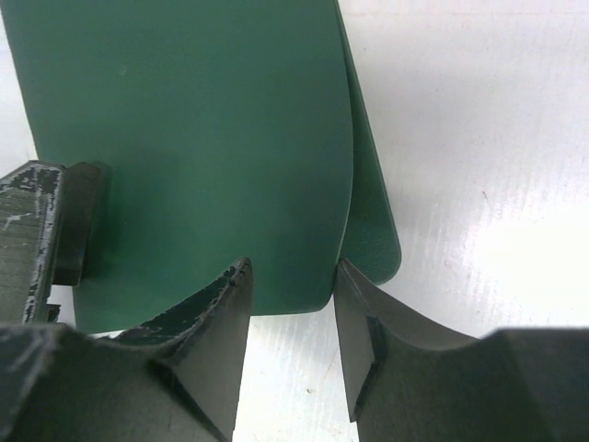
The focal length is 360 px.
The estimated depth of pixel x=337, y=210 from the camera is 174 millimetres.
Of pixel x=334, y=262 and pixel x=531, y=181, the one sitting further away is pixel x=334, y=262.
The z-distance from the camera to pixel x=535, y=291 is 149 millimetres.
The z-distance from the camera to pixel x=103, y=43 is 222 millimetres.
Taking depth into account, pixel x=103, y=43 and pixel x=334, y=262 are 197 millimetres apart.
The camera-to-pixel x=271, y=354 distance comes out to 199 millimetres.
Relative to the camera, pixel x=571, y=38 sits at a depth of 138 millimetres.
